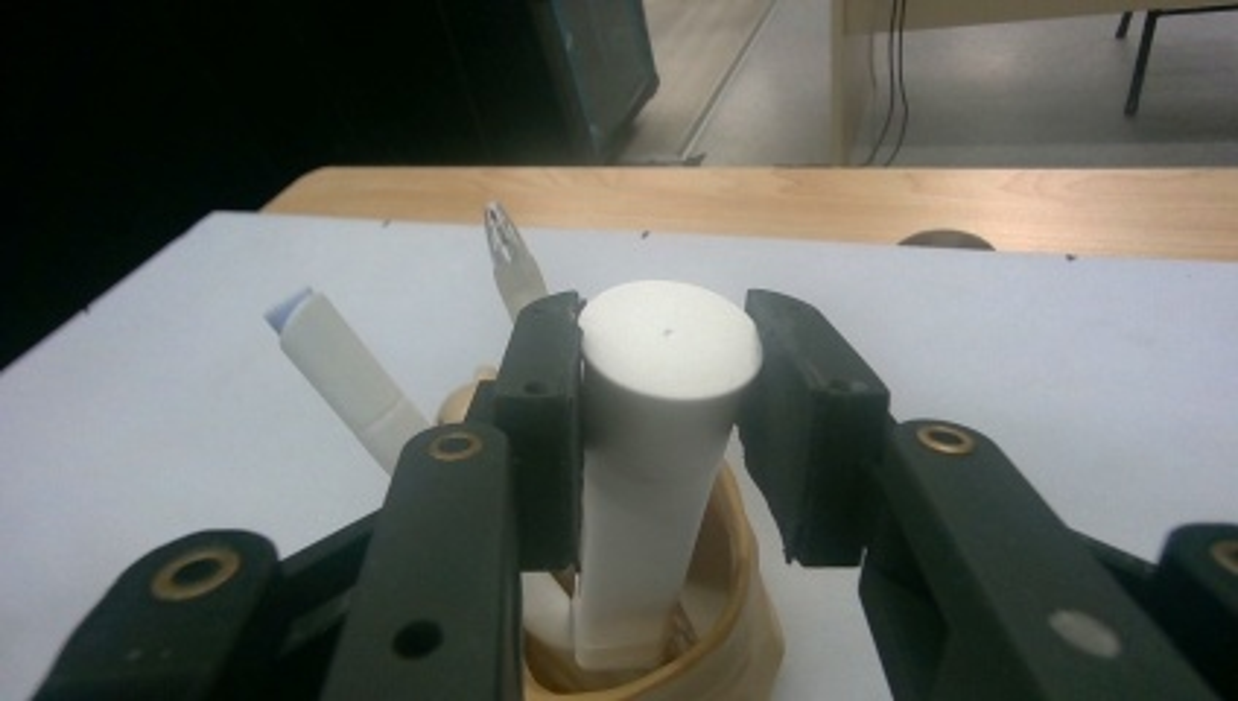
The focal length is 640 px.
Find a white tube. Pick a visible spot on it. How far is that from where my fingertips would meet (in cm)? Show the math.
Where the fingertips would meet: pixel (668, 387), depth ≈ 11.2 cm
White tube: pixel (328, 354), depth ≈ 12.2 cm
Forward = object depth − fingertip depth = 12.2 − 11.2 = 1.0 cm
Right of the fingertips ≈ -6.4 cm
Down from the fingertips ≈ -0.6 cm
Distance = √(forward² + right² + down²) = √(1.0² + (-6.4)² + (-0.6)²) = 6.5 cm
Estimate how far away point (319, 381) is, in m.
0.122
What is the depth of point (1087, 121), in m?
1.473
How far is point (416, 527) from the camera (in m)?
0.061
